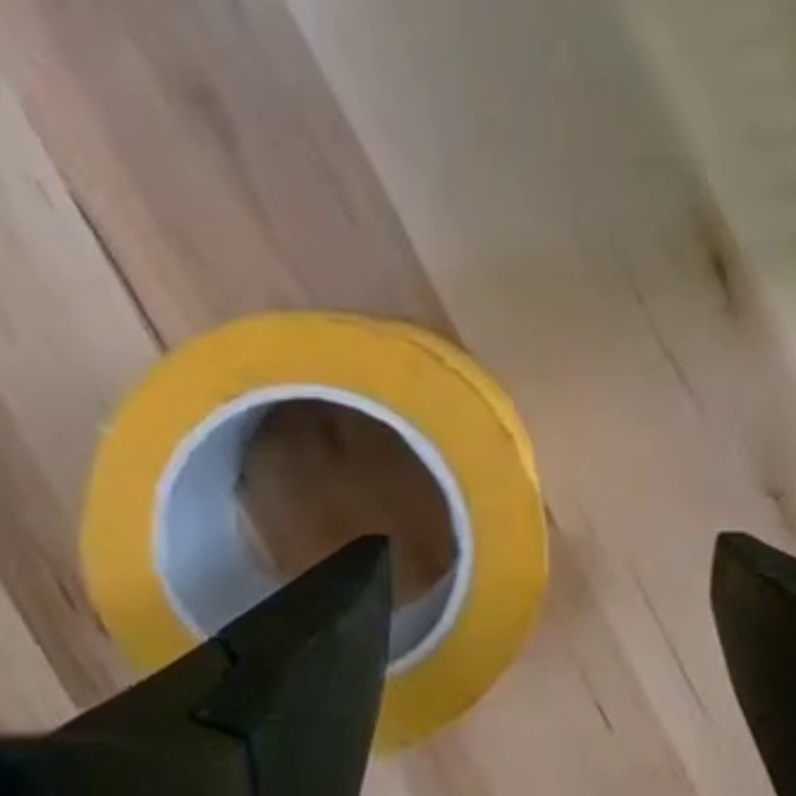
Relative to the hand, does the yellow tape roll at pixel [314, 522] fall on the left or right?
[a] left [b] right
[a]
